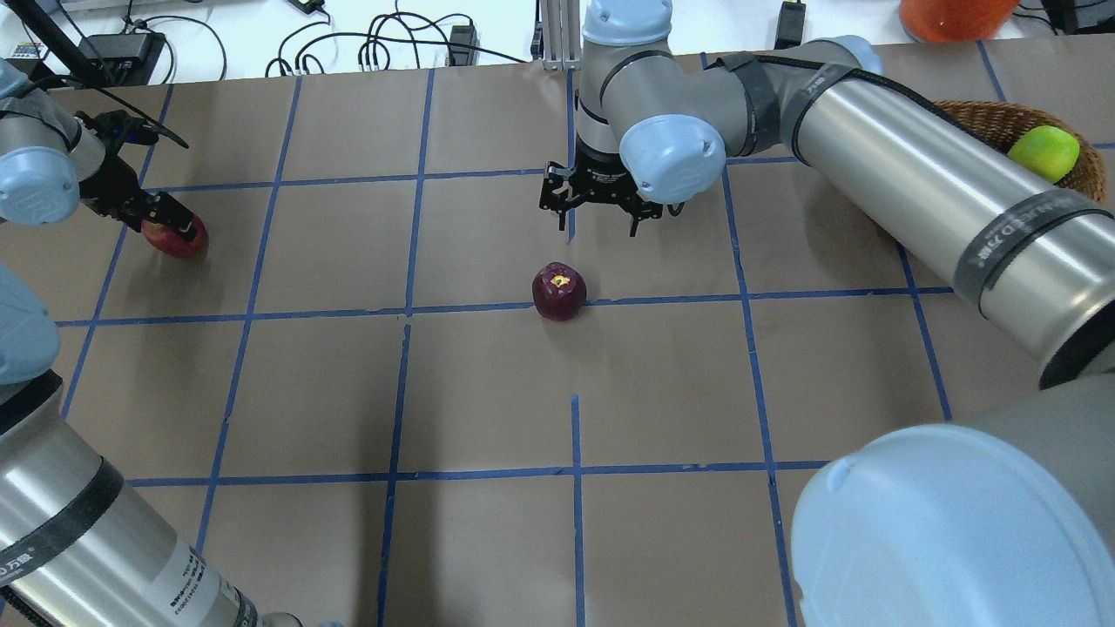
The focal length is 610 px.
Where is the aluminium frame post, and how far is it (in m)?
(561, 19), 0.974 m
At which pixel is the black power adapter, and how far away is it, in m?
(791, 19), 1.169 m
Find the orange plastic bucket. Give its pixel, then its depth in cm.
(945, 21), 109.6 cm
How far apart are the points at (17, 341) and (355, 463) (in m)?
0.484
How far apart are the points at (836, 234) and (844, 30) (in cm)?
52.6
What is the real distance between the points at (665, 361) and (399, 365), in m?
0.373
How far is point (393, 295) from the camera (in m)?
0.907
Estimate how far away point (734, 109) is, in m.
0.479
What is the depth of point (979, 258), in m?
0.336
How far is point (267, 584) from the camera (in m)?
0.747
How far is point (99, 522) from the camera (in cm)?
39.6
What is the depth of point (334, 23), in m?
1.269
